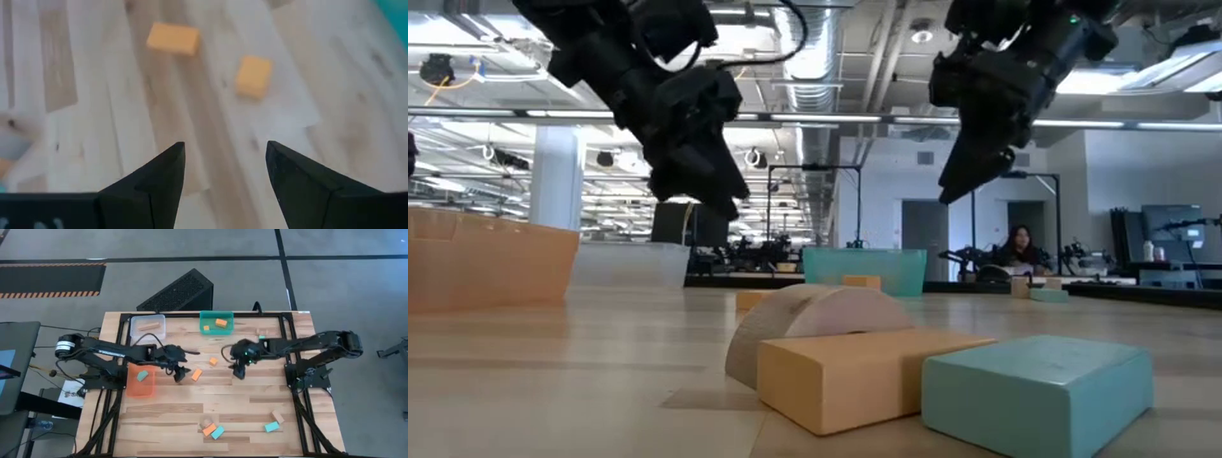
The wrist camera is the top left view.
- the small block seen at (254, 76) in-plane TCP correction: 35 mm right / 21 mm up
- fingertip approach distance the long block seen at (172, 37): 166 mm
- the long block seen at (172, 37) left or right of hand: Left
